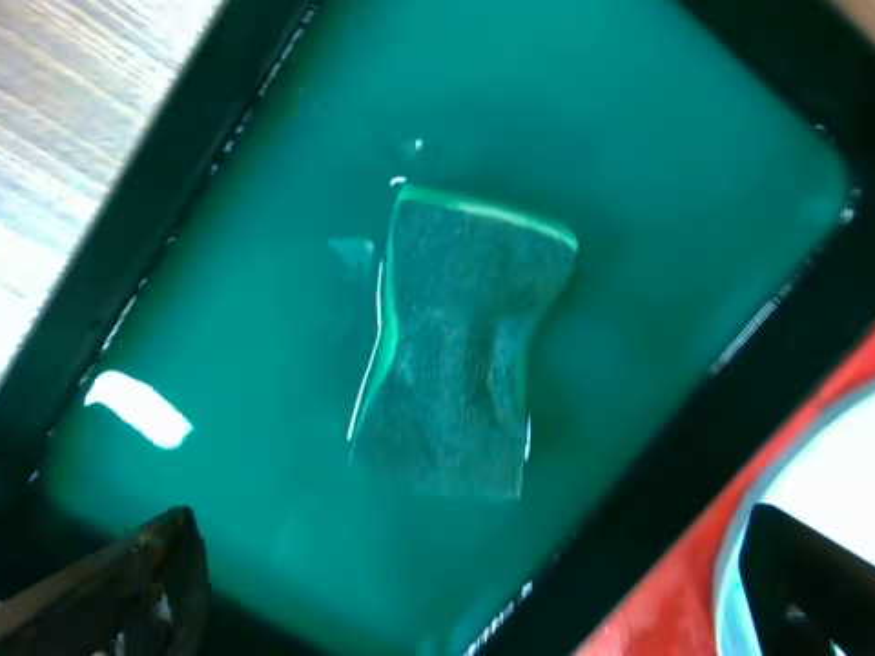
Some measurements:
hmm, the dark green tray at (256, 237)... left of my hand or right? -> left
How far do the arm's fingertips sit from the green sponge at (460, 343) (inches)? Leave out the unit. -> 3.4
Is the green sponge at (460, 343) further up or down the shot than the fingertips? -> up
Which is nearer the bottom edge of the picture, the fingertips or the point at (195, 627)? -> the point at (195, 627)
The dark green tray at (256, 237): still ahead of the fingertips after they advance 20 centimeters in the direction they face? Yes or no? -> no
